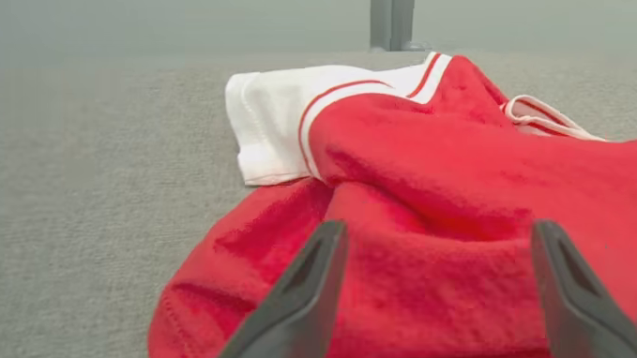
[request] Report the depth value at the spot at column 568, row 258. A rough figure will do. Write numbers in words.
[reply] Eighty-two millimetres
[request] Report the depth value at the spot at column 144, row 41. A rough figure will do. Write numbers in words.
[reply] Seven hundred twenty-nine millimetres
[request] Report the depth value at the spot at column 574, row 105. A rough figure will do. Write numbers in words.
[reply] Three hundred twenty-one millimetres
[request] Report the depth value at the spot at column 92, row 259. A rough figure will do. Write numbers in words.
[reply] Two hundred thirty-one millimetres
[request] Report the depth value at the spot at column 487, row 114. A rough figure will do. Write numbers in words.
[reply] Two hundred forty-three millimetres
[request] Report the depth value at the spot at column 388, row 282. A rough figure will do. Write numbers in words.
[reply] One hundred fifty-five millimetres
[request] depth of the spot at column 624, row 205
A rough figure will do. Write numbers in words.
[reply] One hundred seventy-eight millimetres
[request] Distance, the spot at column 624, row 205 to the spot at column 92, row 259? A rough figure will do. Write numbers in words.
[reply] Two hundred forty-two millimetres
